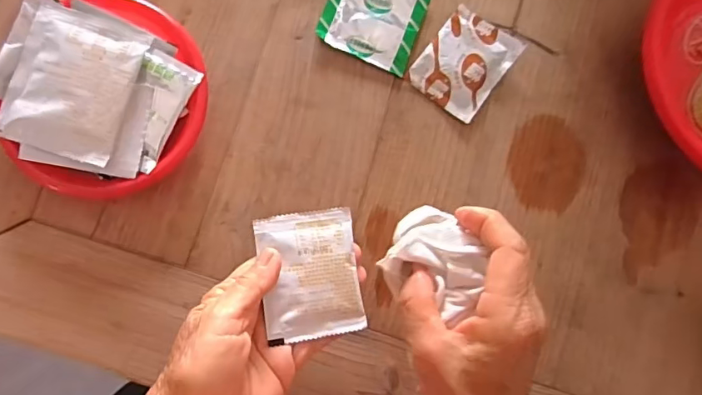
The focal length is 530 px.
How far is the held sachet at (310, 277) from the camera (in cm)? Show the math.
Edges: (297, 213), (316, 341)
Real size ≈ 8.2 cm
Size in the image = √((316 - 297)² + (341 - 213)²) = 129 px
Depth = focal length · real size / size in the image = 530 · 8.2 / 129 = 33.7 cm
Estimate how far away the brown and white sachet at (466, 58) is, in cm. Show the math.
Edges: (493, 24), (434, 103)
Real size ≈ 7.6 cm
Size in the image = √((493 - 434)² + (103 - 24)²) = 99 px
Depth = focal length · real size / size in the image = 530 · 7.6 / 99 = 40.7 cm
